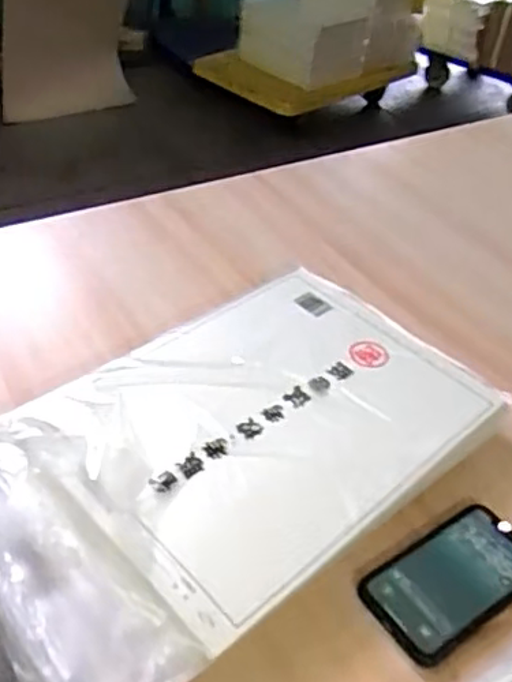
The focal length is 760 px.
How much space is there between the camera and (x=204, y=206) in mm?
1043

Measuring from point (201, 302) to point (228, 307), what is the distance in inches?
2.92

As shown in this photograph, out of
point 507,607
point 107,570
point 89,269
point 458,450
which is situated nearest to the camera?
point 107,570

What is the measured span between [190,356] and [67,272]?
10.64 inches

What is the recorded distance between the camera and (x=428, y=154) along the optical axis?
1102 millimetres

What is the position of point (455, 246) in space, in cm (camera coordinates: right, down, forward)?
(24.7, -12.0, 96.4)

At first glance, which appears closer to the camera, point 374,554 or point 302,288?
point 374,554

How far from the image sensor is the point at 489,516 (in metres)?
0.690

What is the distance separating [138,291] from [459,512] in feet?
1.425

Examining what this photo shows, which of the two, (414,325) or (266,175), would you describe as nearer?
(414,325)

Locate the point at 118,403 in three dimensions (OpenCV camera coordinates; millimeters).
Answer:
(-123, 54, 684)

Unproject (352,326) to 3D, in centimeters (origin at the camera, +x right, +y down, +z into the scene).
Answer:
(10.1, -1.7, 81.1)

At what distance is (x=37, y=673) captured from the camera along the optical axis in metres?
0.531

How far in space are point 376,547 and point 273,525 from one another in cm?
9.4

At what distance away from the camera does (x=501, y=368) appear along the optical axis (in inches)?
32.47

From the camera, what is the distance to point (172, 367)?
28.92 inches

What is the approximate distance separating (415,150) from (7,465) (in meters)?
0.789

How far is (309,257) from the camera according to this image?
96.0cm

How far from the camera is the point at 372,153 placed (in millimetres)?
1155

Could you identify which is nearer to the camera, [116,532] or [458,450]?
[116,532]

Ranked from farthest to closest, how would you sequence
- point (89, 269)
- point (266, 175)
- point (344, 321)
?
1. point (266, 175)
2. point (89, 269)
3. point (344, 321)

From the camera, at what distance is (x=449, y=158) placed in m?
1.090

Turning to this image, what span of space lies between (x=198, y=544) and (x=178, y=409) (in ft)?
0.426
